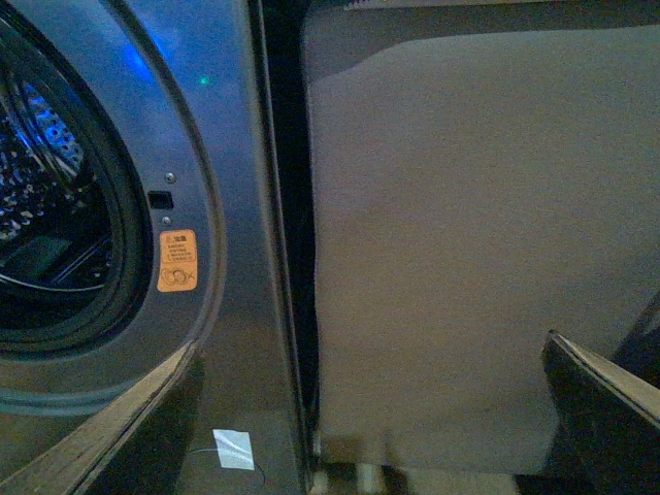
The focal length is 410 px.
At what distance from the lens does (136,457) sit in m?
0.072

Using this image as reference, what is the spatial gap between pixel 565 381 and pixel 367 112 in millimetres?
233

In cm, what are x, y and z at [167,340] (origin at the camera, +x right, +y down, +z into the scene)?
(-15.8, 8.6, 39.7)

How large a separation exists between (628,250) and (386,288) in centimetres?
19.8

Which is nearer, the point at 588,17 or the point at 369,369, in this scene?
the point at 588,17

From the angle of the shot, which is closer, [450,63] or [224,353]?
[450,63]

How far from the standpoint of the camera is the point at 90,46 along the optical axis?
26.0 centimetres

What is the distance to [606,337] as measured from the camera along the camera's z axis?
38.2cm

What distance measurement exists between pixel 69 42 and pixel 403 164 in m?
0.235

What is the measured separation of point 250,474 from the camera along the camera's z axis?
50.9 cm

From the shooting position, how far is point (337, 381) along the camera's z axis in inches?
17.51

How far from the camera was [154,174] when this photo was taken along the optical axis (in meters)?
0.307

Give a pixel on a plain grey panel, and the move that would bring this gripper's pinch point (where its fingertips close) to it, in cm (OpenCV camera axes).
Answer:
[443,237], offset (8.4, -3.4, 23.3)

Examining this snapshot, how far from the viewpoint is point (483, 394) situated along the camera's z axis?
0.438 metres

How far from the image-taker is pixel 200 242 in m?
0.336

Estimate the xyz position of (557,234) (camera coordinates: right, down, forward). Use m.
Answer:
(0.181, -0.014, 0.325)

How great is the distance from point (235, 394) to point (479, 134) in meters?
0.338

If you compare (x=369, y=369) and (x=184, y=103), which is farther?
(x=369, y=369)
